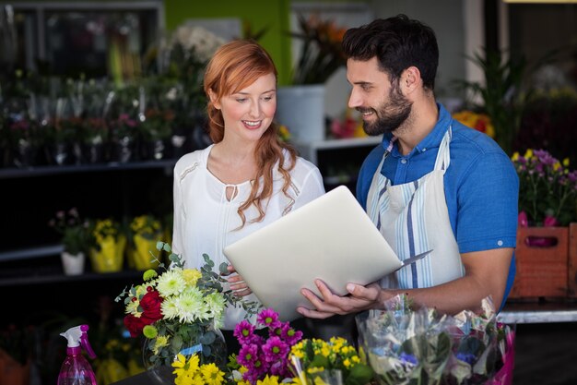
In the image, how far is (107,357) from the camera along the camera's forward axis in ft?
14.9

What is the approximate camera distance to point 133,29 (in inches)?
351

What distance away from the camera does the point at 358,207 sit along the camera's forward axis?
197cm

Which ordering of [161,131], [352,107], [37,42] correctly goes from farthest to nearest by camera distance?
1. [37,42]
2. [161,131]
3. [352,107]

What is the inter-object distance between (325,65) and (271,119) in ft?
10.1

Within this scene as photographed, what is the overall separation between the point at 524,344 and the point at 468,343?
277 cm

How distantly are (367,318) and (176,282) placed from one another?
0.50 m

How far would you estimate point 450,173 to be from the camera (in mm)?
2342

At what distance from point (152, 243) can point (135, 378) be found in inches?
97.5

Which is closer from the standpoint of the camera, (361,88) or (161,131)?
(361,88)

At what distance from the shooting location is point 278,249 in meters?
2.06

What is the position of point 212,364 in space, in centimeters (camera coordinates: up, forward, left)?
(-36, 189, 16)

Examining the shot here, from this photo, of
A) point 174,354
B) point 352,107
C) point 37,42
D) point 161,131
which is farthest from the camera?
point 37,42

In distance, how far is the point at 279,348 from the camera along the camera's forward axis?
5.92ft

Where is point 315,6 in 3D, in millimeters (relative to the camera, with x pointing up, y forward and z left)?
(2039, 9906, -298)

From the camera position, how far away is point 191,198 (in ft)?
8.75

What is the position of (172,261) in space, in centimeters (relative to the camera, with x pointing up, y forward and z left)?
(-17, 225, 29)

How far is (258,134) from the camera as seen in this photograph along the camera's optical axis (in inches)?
102

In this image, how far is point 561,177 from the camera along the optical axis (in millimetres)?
3201

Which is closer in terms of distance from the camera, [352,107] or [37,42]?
[352,107]

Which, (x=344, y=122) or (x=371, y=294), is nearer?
(x=371, y=294)

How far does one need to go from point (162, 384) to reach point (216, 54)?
3.30 feet

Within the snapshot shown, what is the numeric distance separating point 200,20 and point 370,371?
7.87 meters
